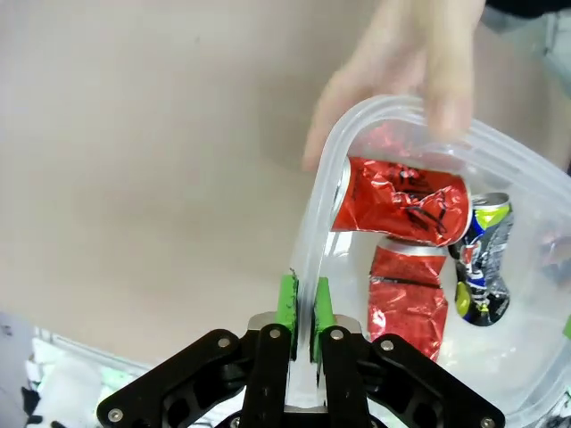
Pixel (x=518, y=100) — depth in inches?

~12.6 in

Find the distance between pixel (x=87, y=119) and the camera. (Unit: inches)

~11.9 in

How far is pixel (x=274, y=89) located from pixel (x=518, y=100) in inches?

~12.6 in

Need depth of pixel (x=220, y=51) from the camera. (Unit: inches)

~12.6 in

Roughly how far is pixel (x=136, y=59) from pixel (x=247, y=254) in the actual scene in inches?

~10.3 in

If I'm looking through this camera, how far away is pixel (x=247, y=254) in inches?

~15.0 in

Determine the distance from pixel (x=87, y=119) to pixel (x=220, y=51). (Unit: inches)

~6.5 in

